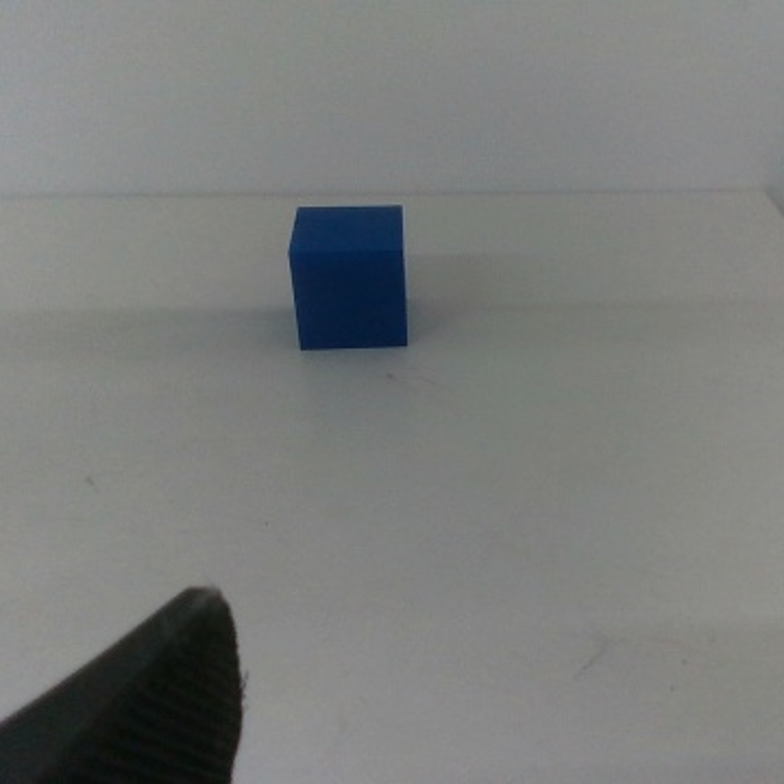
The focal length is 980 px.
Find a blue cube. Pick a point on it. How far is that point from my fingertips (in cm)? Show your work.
Where the fingertips would meet: pixel (534, 662), depth ≈ 11.9 cm
Blue cube: pixel (345, 242), depth ≈ 44.8 cm
Forward = object depth - fingertip depth = 44.8 - 11.9 = 32.9 cm
Right of the fingertips ≈ -6.6 cm
Down from the fingertips ≈ -10.2 cm
Straight-line distance = √(forward² + right² + down²) = √(32.9² + (-6.6)² + (-10.2)²) = 35.1 cm
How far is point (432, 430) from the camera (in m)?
0.416
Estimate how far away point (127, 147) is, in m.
0.626
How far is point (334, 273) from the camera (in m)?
0.448
